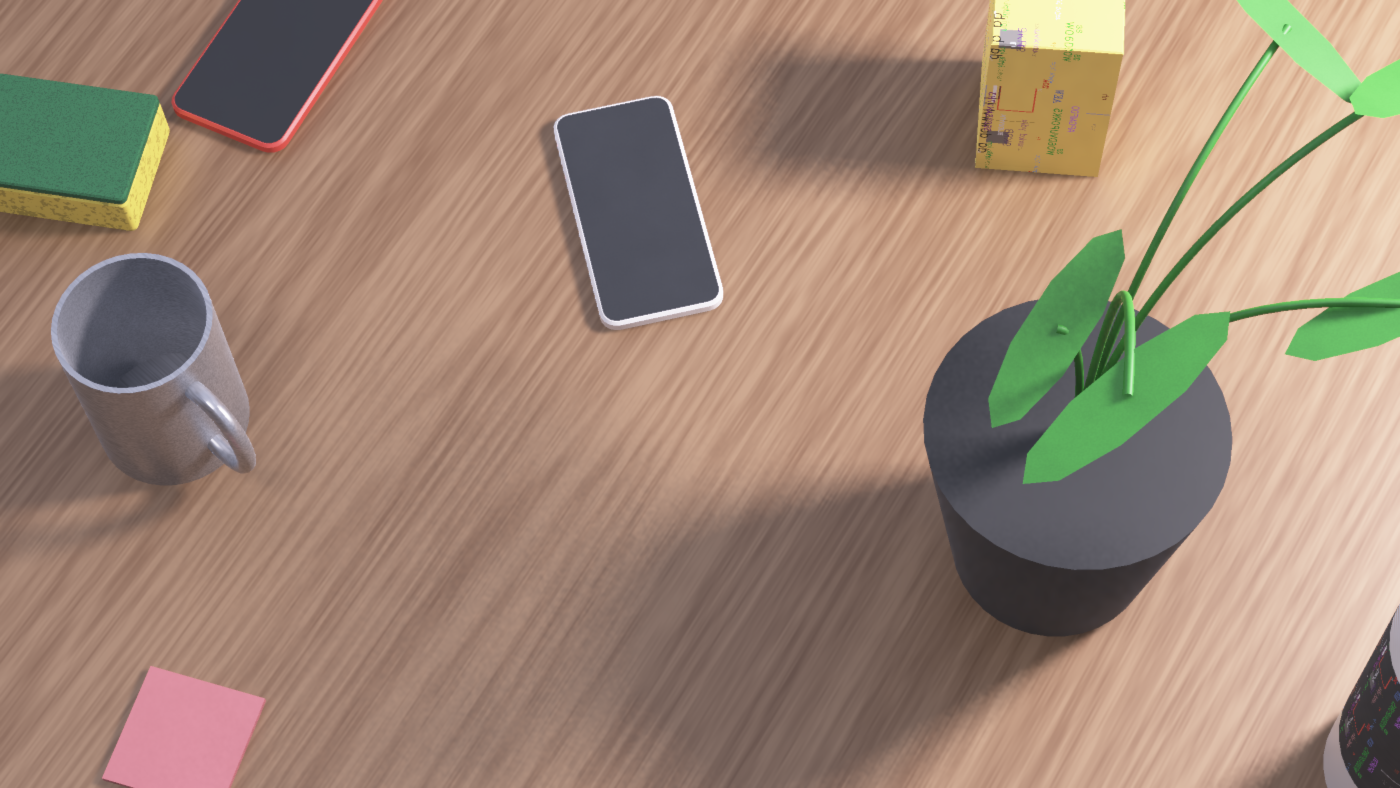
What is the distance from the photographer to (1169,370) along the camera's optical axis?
0.957 meters

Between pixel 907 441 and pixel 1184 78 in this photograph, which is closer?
pixel 907 441

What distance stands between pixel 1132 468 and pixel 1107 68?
252 millimetres

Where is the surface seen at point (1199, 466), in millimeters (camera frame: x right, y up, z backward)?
(237, -34, -1213)

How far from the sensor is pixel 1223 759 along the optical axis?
1.283 meters

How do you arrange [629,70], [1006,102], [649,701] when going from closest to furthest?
[649,701], [1006,102], [629,70]

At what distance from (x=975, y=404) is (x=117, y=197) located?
1.657 ft

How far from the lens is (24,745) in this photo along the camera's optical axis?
1302 millimetres

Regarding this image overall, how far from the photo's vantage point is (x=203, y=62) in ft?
4.889

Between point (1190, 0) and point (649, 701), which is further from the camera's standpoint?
point (1190, 0)

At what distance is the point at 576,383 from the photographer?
139.3 cm

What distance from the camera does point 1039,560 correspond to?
1.192 m

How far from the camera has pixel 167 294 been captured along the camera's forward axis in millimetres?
1346

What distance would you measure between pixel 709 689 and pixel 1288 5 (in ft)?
1.463

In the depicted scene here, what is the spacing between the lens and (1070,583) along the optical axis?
3.981 ft

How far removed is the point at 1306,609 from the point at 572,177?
469mm

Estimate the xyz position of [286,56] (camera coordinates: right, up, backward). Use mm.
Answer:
(-241, 197, -1491)
